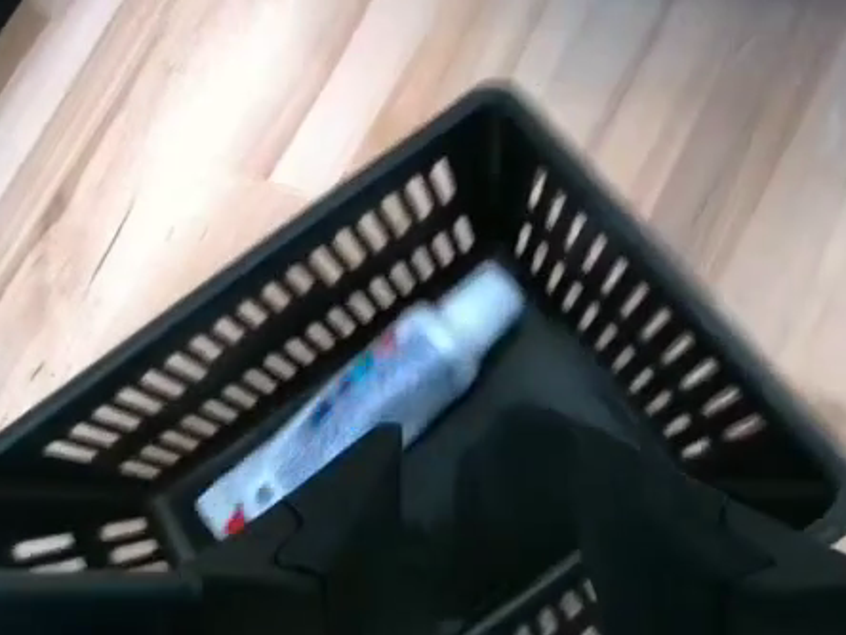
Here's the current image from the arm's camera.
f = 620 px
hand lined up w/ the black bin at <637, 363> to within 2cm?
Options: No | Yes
No
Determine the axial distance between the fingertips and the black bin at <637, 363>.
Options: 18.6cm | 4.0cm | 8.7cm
4.0cm
